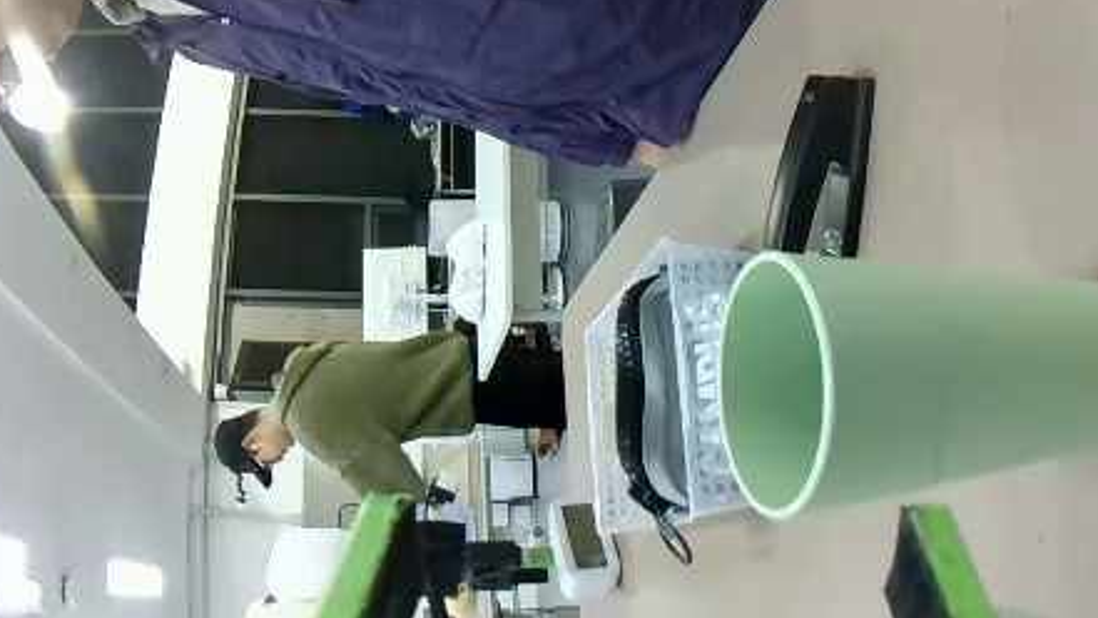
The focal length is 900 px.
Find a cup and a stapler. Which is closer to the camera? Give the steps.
Cup: pixel (937, 387), depth ≈ 25.7 cm
Stapler: pixel (825, 160), depth ≈ 51.7 cm
Comparison: 25.7 < 51.7
Answer: cup
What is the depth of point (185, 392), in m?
4.91
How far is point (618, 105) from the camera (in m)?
0.83
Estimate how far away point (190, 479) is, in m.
4.83
